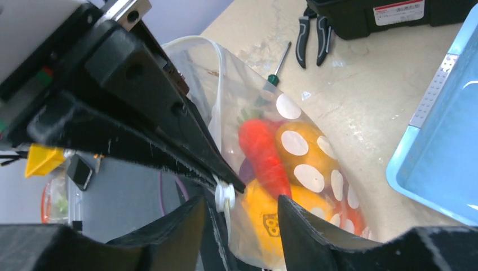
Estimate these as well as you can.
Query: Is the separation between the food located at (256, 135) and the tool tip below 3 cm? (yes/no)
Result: no
